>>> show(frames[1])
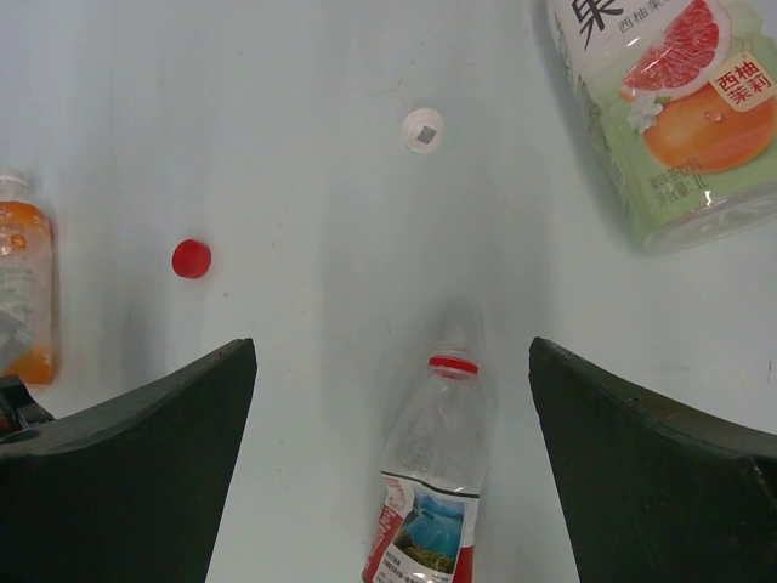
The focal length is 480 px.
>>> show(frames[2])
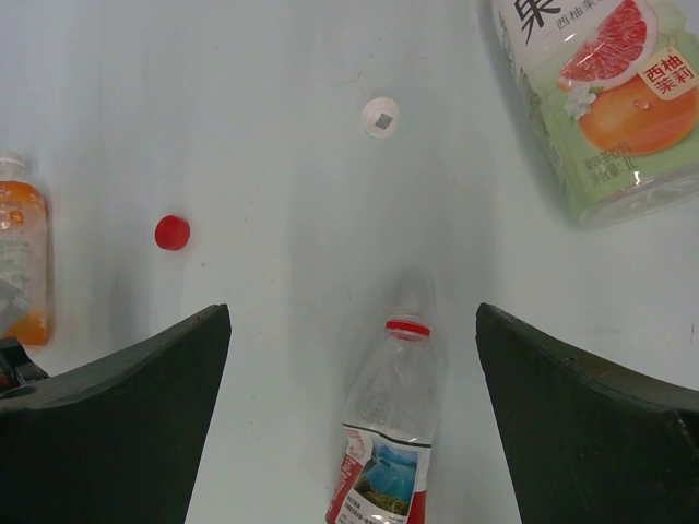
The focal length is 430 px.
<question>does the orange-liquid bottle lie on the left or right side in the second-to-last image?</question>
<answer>Left</answer>
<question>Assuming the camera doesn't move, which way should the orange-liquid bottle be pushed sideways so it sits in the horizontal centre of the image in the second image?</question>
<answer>Right</answer>
